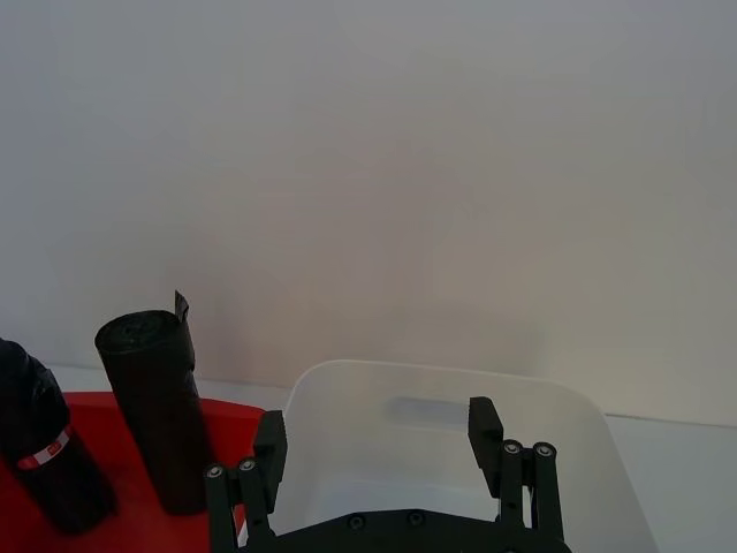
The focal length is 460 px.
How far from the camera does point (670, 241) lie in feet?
1.036

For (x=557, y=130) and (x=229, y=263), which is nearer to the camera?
(x=557, y=130)

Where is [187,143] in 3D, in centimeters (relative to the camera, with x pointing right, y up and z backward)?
(-12.5, 9.3, -31.5)

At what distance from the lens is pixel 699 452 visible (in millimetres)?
392

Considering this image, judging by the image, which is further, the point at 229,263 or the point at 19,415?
the point at 229,263

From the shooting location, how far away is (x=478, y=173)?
0.304 m

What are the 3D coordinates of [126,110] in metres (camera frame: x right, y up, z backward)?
(-0.163, 0.114, -0.306)

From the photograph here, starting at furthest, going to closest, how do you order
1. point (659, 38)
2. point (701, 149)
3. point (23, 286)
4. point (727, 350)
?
point (23, 286)
point (727, 350)
point (701, 149)
point (659, 38)

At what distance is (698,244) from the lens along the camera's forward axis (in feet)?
1.031

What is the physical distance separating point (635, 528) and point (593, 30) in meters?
0.269

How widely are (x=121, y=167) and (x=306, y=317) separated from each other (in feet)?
0.605

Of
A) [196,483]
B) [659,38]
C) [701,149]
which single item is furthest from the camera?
[196,483]

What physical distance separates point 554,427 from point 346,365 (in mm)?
152

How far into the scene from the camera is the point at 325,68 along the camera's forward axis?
27.7cm

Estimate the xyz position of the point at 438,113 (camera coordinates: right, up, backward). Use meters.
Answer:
(0.045, 0.103, -0.285)

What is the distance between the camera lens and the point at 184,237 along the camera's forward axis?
36.0 cm

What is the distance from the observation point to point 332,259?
0.358 meters

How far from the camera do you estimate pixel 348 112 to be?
291 millimetres

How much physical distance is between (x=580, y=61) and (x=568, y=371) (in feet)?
0.844

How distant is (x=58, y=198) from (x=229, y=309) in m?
0.158

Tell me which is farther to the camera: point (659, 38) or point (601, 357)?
point (601, 357)

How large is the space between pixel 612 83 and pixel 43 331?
51.8 cm

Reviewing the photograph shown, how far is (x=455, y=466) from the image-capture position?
1.146 ft
